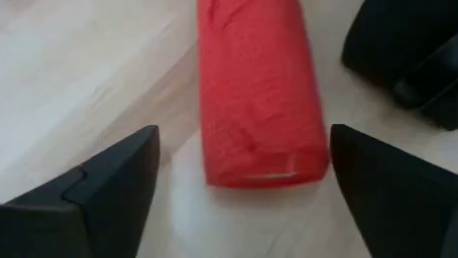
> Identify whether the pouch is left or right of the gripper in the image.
right
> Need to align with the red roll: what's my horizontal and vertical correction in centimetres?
right 0.1 centimeters, up 2.7 centimeters
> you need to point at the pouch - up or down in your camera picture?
up
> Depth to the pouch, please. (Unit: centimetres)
~9.2 centimeters
